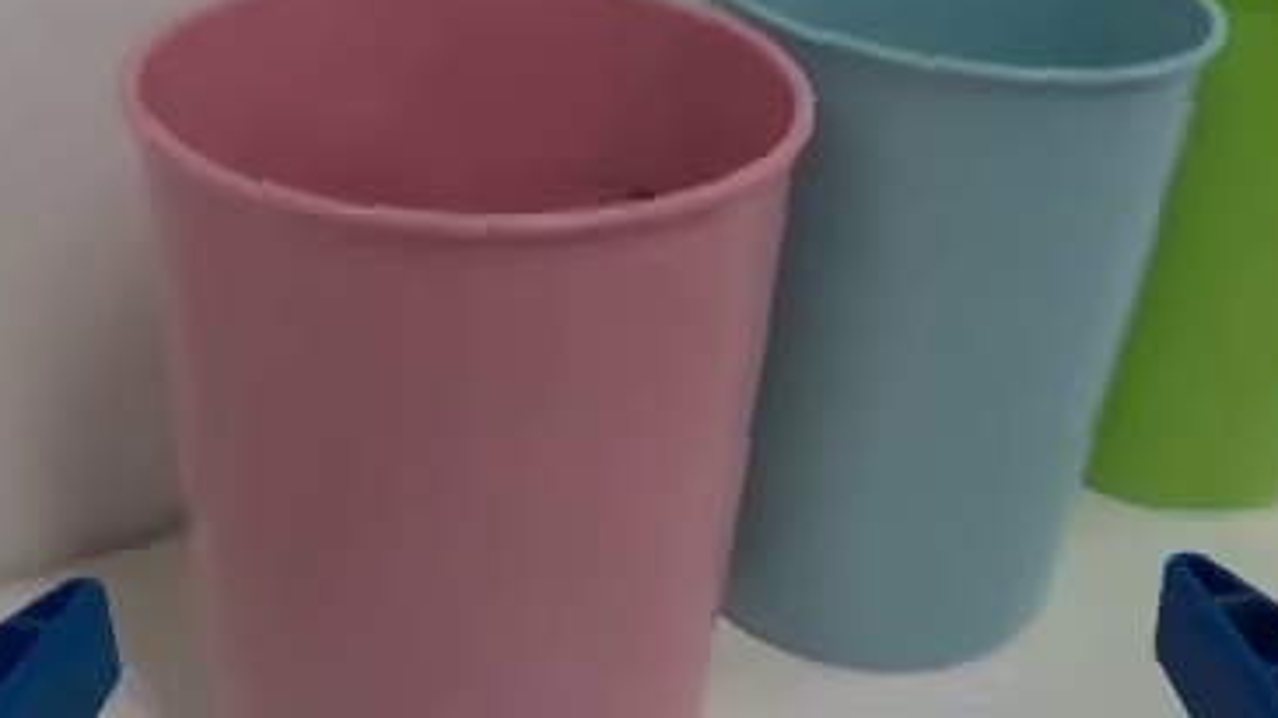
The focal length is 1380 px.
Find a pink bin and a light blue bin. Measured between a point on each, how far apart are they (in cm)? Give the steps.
Pink bin: pixel (463, 359), depth ≈ 28.3 cm
Light blue bin: pixel (971, 218), depth ≈ 38.7 cm
Gap in the image plane ≈ 13.2 cm
Depth gap = 38.7 − 28.3 = 10.4 cm
Total distance = √(gap in the image plane² + depth gap²) = √(13.2² + 10.4²) = 16.8 cm
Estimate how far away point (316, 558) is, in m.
0.31
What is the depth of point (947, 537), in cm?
44.8
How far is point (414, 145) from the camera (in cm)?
41.8
